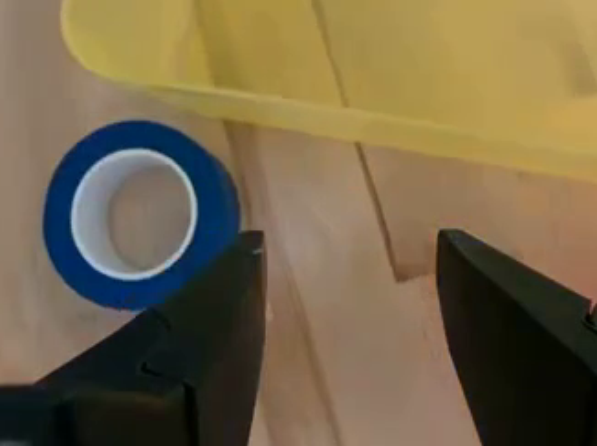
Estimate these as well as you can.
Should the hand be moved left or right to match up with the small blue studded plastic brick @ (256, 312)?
not in view
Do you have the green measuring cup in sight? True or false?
false
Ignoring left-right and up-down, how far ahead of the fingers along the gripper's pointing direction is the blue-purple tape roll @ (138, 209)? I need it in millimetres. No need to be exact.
100
